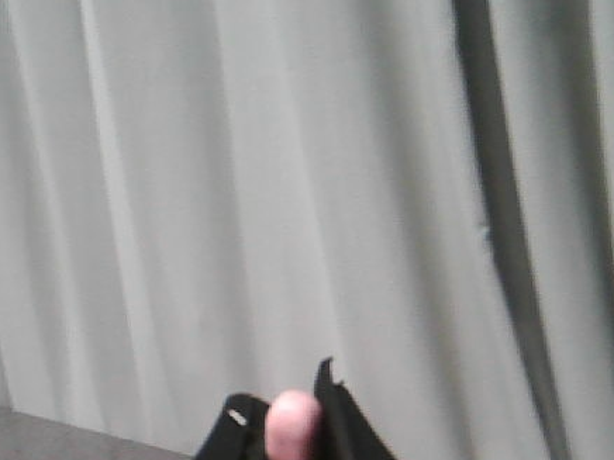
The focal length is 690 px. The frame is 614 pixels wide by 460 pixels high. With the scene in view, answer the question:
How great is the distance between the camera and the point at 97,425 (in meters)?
0.958

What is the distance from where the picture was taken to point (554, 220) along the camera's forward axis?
570mm

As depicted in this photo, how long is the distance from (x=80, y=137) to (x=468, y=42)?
1.540ft

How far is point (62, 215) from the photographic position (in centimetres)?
86.3

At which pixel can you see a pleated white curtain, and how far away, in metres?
(254, 159), 0.720 metres

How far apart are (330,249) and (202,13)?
269mm

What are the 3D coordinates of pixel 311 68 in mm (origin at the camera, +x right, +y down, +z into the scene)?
(4, -148, 640)

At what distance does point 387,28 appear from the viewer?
61.4 centimetres

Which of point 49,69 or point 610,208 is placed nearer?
point 610,208

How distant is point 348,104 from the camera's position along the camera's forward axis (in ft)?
2.064

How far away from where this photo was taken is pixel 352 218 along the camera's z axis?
0.658 meters

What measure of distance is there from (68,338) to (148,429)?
17.5cm

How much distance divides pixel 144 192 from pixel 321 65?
269mm

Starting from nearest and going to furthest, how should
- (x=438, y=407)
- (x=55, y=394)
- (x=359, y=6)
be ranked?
(x=359, y=6), (x=438, y=407), (x=55, y=394)

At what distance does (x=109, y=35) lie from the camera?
2.453ft

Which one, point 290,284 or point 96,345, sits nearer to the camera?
point 290,284

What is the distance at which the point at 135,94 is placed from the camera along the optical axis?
0.755m

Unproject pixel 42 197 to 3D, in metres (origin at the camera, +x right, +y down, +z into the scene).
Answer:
(-0.338, -0.041, 0.877)

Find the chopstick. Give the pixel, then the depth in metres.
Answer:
(293,443), 0.095 metres
